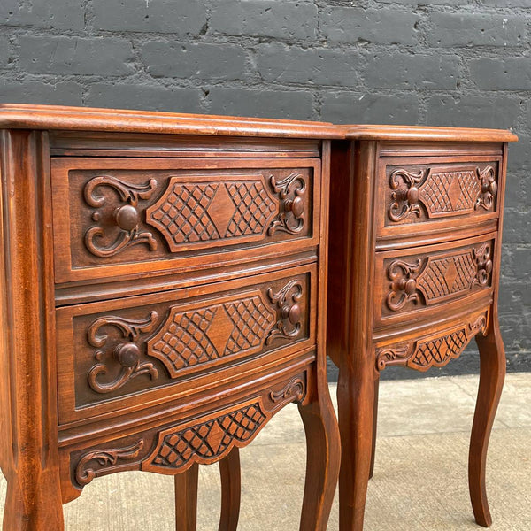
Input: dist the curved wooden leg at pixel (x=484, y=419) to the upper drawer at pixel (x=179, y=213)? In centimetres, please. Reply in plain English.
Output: I get 85 centimeters.
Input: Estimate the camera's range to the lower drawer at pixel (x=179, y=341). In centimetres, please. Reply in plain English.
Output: It's roughly 116 centimeters from the lens.
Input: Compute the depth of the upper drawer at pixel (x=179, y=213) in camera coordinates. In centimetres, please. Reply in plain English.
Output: It's 113 centimeters away.
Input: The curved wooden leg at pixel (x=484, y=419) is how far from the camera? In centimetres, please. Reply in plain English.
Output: I'd say 175 centimeters.
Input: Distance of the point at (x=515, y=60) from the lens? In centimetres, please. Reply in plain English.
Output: About 252 centimeters.
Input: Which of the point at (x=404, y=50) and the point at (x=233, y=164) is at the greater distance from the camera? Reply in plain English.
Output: The farther one is the point at (x=404, y=50).
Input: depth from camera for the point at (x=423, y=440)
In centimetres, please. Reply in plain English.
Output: Depth: 216 centimeters.
